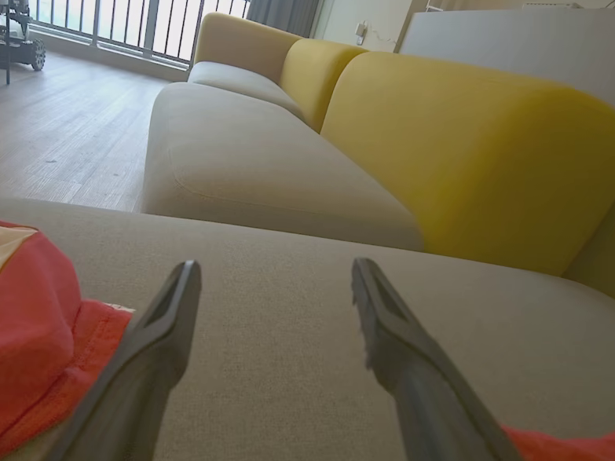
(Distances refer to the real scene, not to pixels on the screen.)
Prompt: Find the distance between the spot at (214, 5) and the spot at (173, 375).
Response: 3.75 meters

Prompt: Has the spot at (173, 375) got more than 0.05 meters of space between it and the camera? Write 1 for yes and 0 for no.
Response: 1

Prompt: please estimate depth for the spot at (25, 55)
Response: 2.15 meters

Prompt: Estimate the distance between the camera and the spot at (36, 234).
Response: 0.26 meters

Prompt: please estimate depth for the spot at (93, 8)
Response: 2.92 meters

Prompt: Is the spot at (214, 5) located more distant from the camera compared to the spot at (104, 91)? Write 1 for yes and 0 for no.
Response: 1

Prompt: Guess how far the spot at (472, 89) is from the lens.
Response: 0.86 meters

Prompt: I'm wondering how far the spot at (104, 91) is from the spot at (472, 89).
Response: 2.22 meters

